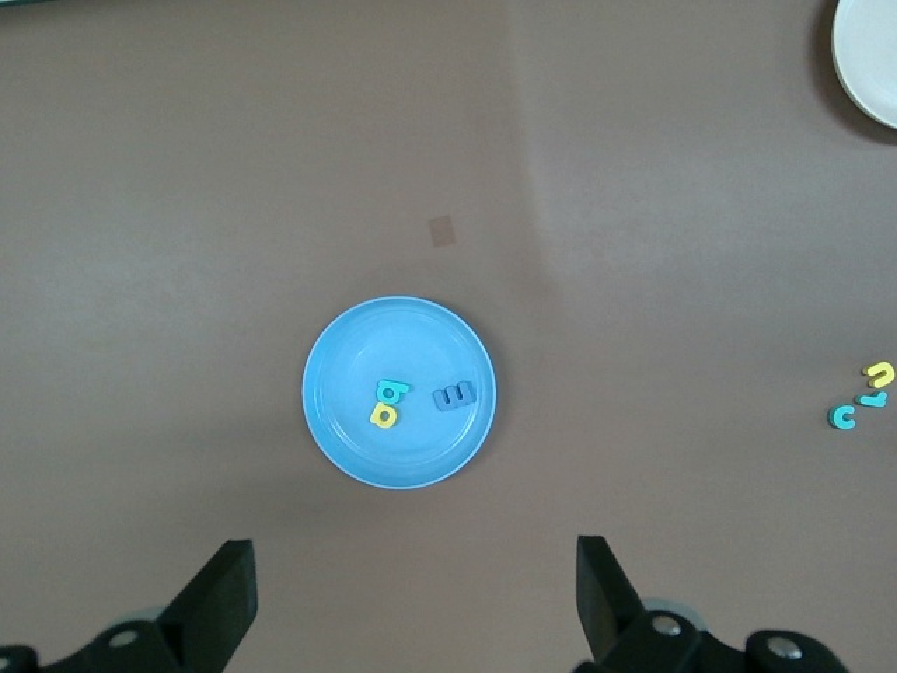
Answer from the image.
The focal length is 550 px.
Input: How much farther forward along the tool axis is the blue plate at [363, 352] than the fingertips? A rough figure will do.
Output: 41 cm.
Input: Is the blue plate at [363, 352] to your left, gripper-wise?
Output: Yes.
